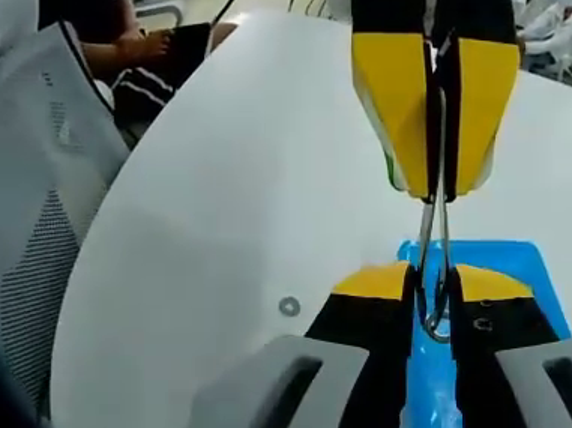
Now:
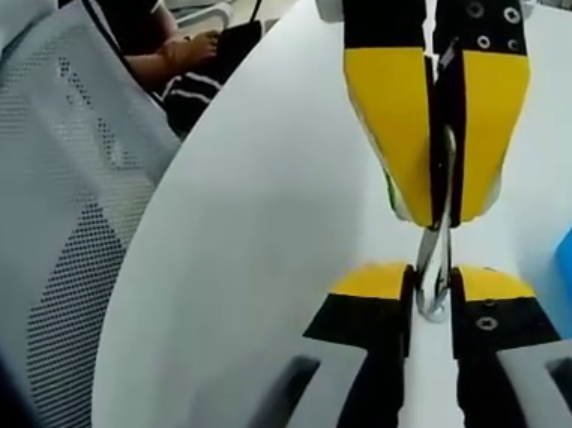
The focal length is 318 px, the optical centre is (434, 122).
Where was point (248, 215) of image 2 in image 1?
[177, 219]
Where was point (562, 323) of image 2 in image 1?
hidden
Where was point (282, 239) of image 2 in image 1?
[199, 240]
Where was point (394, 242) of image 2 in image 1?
[274, 254]
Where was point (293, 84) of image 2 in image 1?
[221, 113]
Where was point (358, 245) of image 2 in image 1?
[249, 252]
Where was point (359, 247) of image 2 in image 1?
[250, 253]
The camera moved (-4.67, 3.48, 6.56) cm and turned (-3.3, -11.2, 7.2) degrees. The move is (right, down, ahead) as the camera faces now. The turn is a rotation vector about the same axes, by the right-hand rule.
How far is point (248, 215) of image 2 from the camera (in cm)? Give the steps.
In image 1: (177, 219)
Lens distortion: too large to triangulate
Estimated depth ≈ 17.2 cm
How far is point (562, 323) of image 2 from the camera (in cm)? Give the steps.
In image 1: hidden, so can't triangulate
Estimated depth ≈ 14.2 cm
